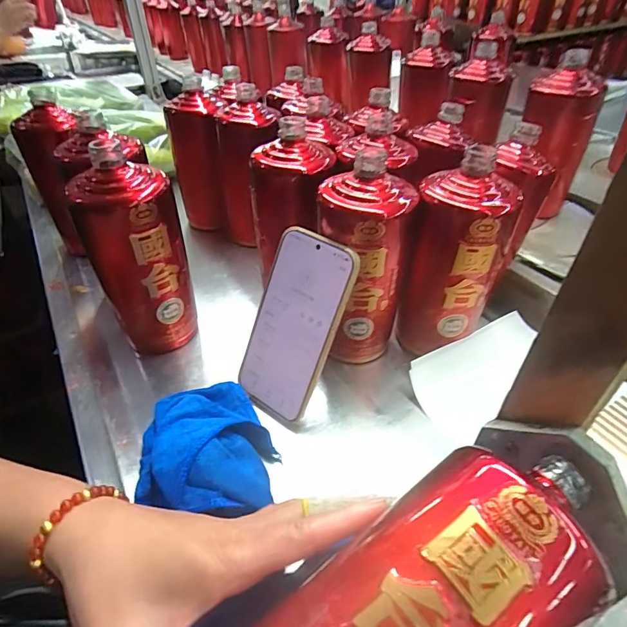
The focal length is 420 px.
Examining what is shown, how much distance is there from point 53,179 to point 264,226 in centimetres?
28.5

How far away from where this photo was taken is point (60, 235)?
569 mm

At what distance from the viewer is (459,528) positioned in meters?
0.17

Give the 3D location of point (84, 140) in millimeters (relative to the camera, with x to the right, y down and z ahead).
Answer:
(-210, -159, 380)

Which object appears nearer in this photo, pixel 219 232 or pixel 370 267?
pixel 370 267

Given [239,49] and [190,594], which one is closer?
[190,594]

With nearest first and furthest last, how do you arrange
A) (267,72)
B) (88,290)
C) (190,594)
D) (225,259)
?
1. (190,594)
2. (88,290)
3. (225,259)
4. (267,72)

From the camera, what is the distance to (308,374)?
0.35 metres

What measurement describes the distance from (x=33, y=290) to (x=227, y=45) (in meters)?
0.83

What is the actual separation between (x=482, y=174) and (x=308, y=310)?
0.17 m

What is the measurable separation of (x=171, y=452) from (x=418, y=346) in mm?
242

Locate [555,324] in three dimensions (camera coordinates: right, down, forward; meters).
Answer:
(0.119, 0.005, 0.204)

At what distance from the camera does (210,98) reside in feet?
1.75

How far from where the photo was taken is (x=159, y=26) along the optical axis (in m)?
1.31

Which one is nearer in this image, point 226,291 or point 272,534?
point 272,534

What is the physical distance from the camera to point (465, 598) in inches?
6.17

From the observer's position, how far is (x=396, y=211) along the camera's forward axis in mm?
318

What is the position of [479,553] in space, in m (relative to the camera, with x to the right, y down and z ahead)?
(0.065, 0.094, 0.164)

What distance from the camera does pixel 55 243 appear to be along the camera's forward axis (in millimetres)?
573

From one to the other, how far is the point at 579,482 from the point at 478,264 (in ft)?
0.59

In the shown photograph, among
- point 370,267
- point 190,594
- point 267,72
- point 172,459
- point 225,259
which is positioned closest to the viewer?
point 190,594

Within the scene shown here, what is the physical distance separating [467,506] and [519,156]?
0.34 metres

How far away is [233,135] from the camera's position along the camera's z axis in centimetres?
67.0
